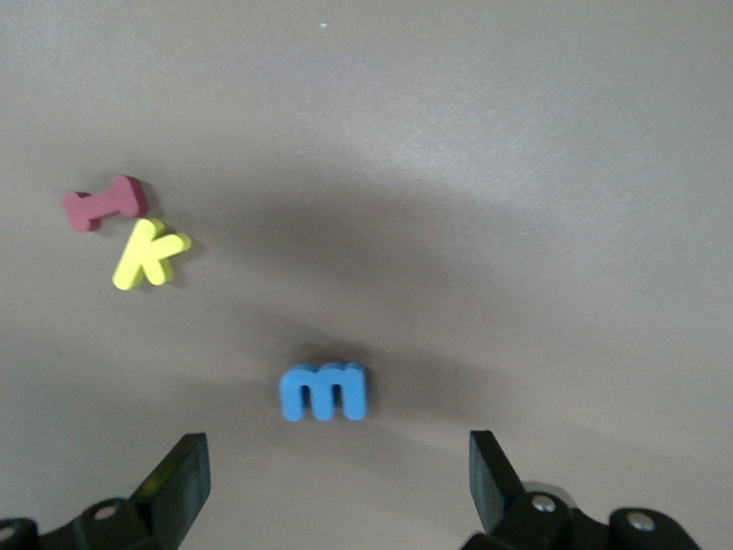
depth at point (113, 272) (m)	0.19
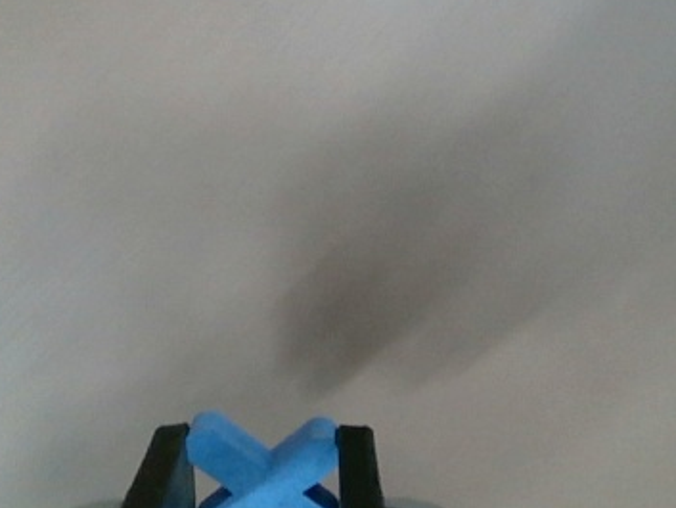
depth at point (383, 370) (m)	0.19
